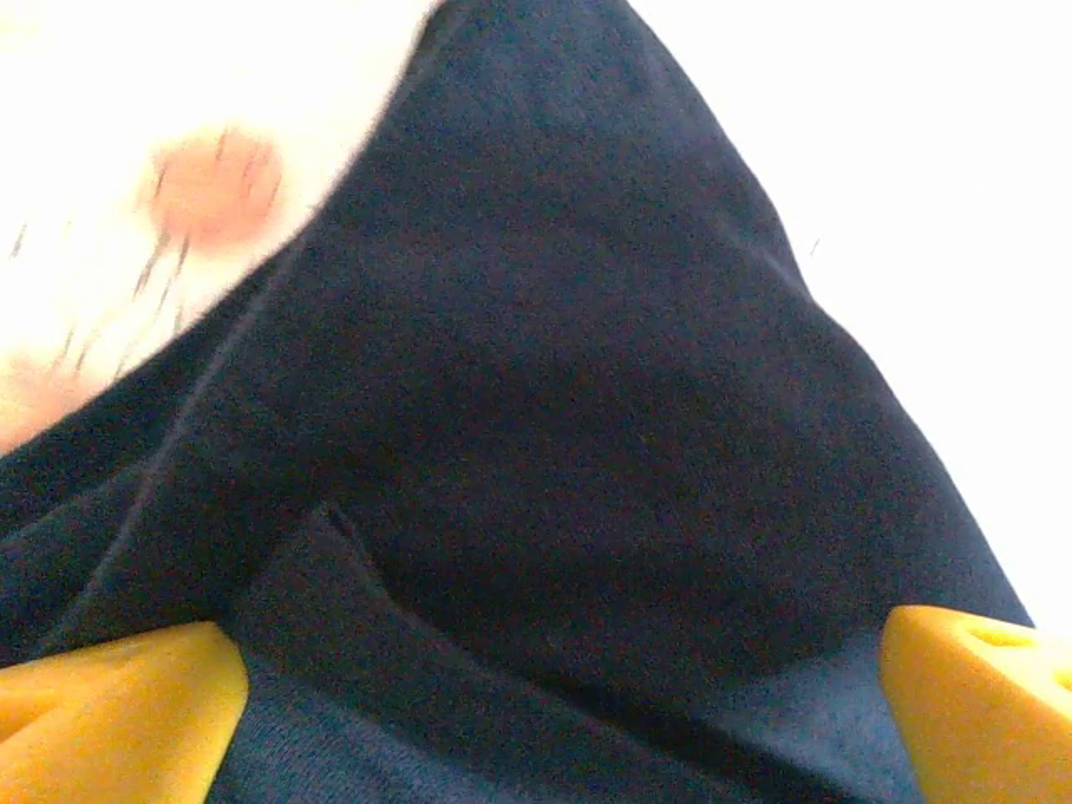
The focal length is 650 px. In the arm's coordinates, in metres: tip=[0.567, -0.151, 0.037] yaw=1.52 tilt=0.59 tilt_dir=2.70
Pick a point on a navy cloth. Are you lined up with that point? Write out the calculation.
Navy cloth: at (548, 510)
Going straight down, the gripper lands at: (542, 629)
Offset right in the picture ≈ 0.001 m
Offset up in the picture ≈ 0.018 m
Picture right, in the arm's axes = (cos(yaw), sin(yaw)) = (cos(1.52), sin(1.52)) = (0.051, 0.999)
Picture up, in the arm's axes = (-sin(yaw), cos(yaw)) = (-0.999, 0.051)
Move = offset right · picture right + offset up · picture up = 0.001 · (0.051, 0.999) + 0.018 · (-0.999, 0.051) = (-0.018, 0.002) m
Target = tip + move = (0.567, -0.151) + (-0.018, 0.002) = (0.549, -0.149) m
Distance to move = √((-0.018)² + 0.002²) = 0.018 m
Lined up (within 0.02 m)? 0.018 < 0.02, so yes
